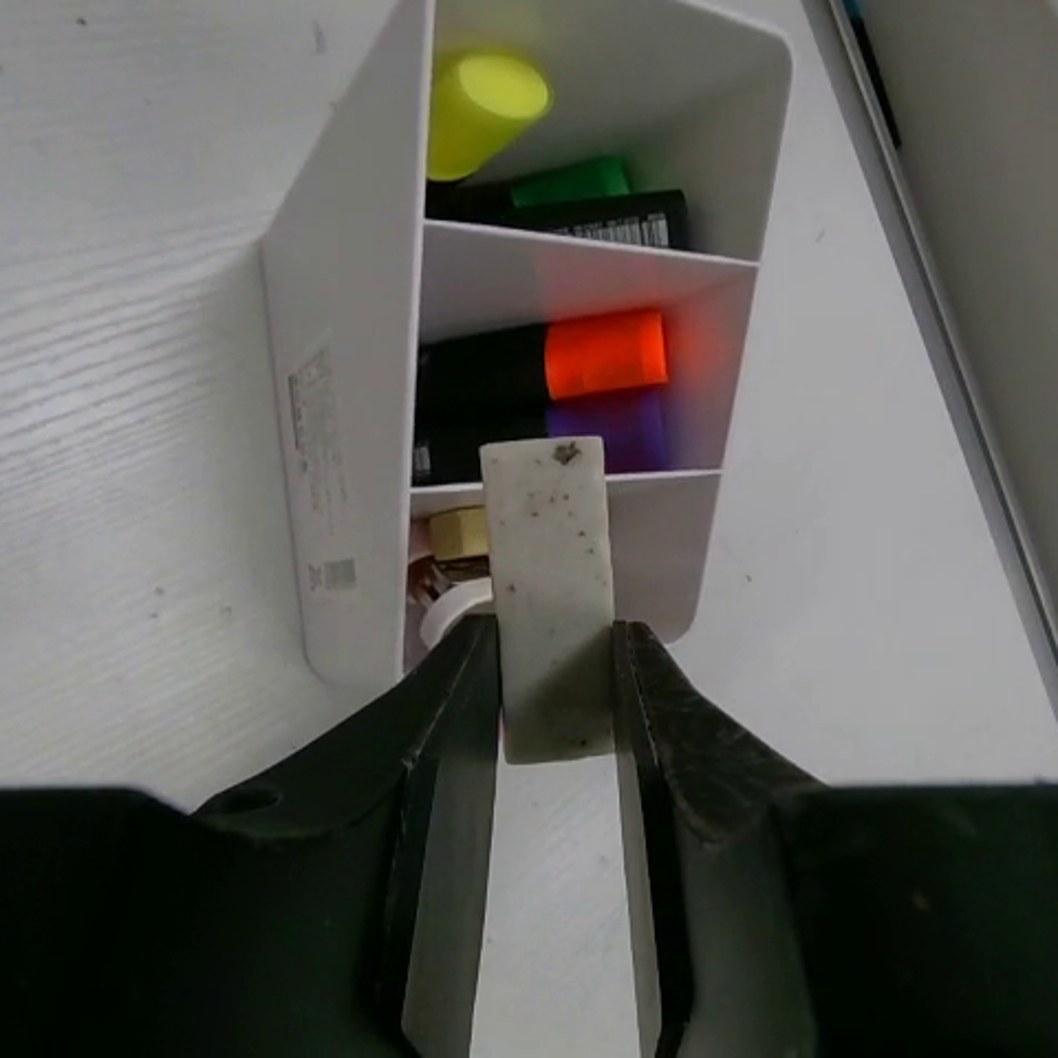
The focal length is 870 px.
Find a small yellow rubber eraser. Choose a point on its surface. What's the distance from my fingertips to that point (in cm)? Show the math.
Where the fingertips would meet: pixel (556, 635), depth ≈ 14.9 cm
Small yellow rubber eraser: pixel (488, 98), depth ≈ 18.3 cm
Forward = object depth − fingertip depth = 18.3 − 14.9 = 3.4 cm
Right of the fingertips ≈ -1.6 cm
Down from the fingertips ≈ -11.1 cm
Straight-line distance = √(forward² + right² + down²) = √(3.4² + (-1.6)² + (-11.1)²) = 11.7 cm
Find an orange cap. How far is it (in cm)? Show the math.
Location: (596, 353)
Edge pixels: (546, 363), (661, 344)
Span in pixels = √((661 − 546)² + (363 − 344)²) = 117 px
Actual span ≈ 3.2 cm
Depth = focal length × actual span ÷ span in pixels = 870 × 3.2 ÷ 117 = 23.8 cm
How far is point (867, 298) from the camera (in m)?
0.43
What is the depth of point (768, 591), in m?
0.37
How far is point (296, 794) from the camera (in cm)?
7.4
